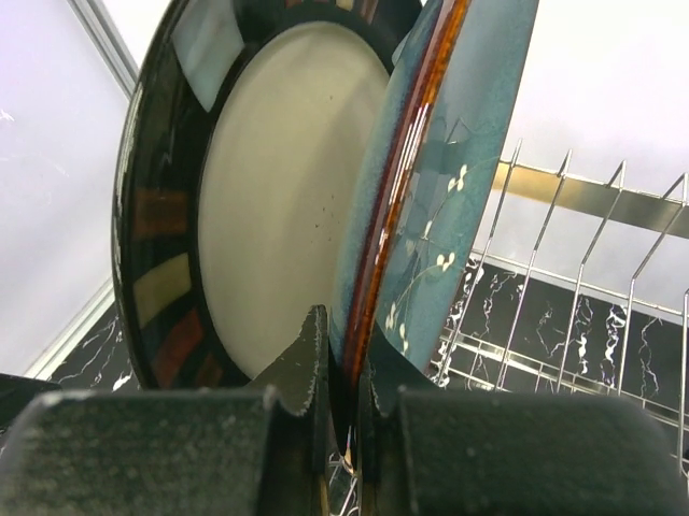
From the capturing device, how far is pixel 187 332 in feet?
0.395

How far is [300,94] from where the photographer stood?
0.154 metres

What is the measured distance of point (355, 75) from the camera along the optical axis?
18.2 centimetres

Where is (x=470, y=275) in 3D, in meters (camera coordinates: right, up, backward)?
(0.188, -0.020, -0.650)

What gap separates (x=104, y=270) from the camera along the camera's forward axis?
759 mm

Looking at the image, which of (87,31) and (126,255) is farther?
(87,31)

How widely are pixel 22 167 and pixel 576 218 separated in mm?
745

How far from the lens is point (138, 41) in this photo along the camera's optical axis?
2.011 feet

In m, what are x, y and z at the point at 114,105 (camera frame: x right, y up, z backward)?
(-0.377, 0.253, -0.671)

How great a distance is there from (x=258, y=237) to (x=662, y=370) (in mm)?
609

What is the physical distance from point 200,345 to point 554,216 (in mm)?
517

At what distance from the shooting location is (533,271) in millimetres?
636

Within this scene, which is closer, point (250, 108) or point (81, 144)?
point (250, 108)

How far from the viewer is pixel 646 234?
0.487m

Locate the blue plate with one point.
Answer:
(464,183)

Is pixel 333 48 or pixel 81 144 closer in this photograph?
pixel 333 48

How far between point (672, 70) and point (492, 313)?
35.9 cm

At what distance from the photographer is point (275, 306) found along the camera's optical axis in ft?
0.556

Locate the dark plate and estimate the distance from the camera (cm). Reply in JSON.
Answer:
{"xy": [269, 194], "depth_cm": 15.1}
